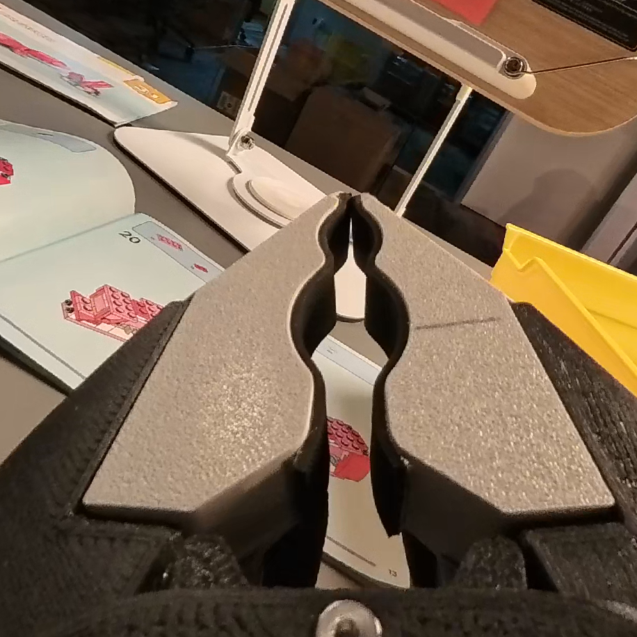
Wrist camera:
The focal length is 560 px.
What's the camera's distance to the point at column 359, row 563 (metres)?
0.199 m
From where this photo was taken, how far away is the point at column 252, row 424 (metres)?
0.078 m
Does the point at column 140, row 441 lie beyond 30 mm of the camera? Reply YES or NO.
YES
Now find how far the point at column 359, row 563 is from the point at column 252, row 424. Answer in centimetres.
14.0 cm
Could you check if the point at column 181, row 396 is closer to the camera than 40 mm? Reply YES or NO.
NO
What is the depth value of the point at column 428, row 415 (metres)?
0.077 m
